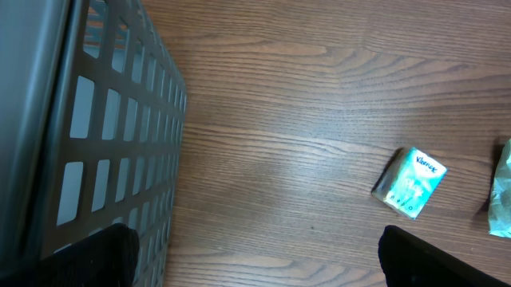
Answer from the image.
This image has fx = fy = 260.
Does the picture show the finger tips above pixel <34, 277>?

Yes.

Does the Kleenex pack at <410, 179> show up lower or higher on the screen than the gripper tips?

In the camera image, the Kleenex pack at <410, 179> appears higher than the gripper tips.

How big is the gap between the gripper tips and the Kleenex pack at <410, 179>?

Distance from the fingertips to the Kleenex pack at <410, 179>: 0.280 metres.

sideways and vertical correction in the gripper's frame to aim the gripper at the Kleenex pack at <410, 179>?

It's 0.184 metres to the right and 0.100 metres down.

